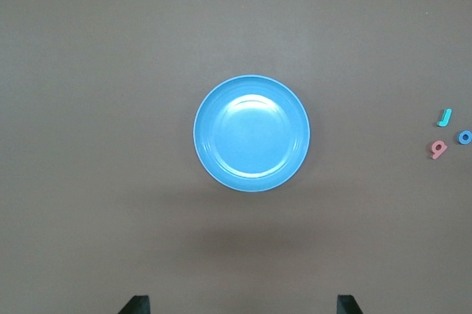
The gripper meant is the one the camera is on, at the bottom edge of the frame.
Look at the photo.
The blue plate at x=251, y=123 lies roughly 42.1 centimetres from the fingertips.
